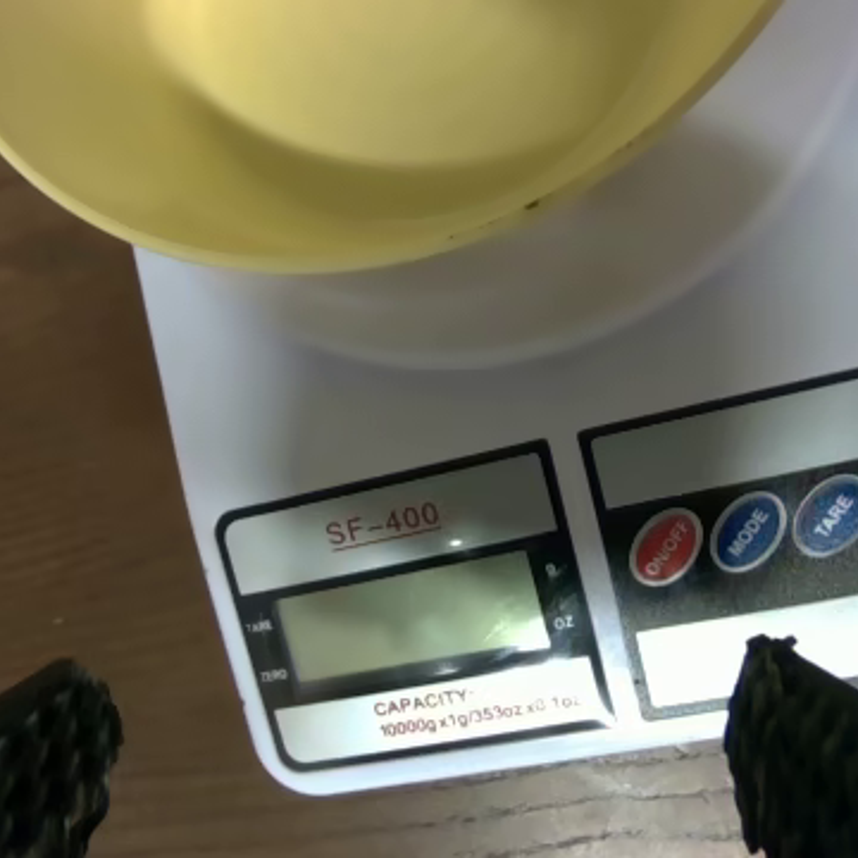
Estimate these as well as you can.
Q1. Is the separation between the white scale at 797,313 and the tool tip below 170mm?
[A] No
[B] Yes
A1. B

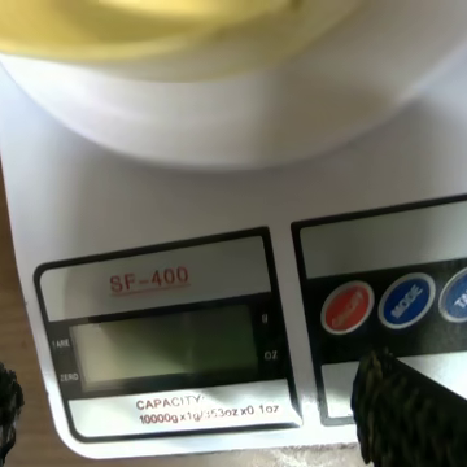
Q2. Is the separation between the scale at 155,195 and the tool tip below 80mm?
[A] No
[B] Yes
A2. B

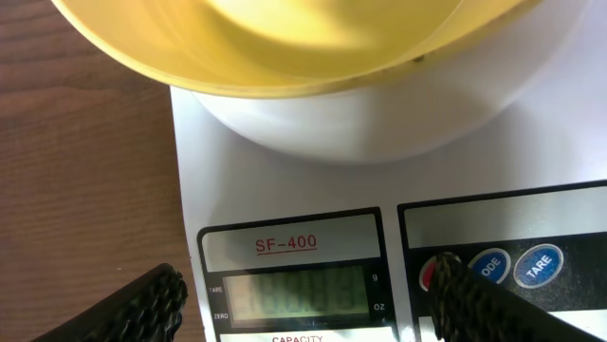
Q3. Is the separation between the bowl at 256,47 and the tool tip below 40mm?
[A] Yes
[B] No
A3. B

